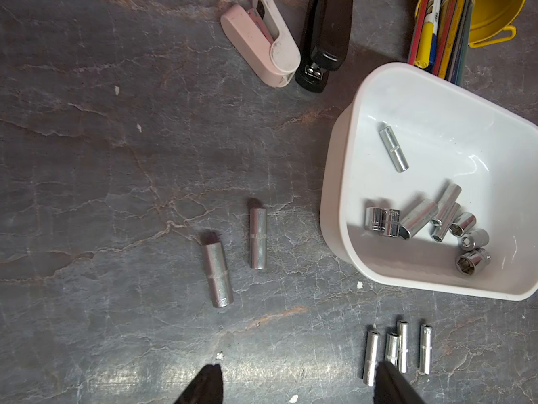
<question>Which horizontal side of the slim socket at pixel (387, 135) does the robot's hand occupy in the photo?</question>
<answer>left</answer>
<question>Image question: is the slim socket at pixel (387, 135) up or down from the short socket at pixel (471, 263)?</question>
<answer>up</answer>
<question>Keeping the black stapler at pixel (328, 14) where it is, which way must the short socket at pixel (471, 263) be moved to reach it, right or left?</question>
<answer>left</answer>
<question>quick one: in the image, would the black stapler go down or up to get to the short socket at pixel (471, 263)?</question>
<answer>down</answer>
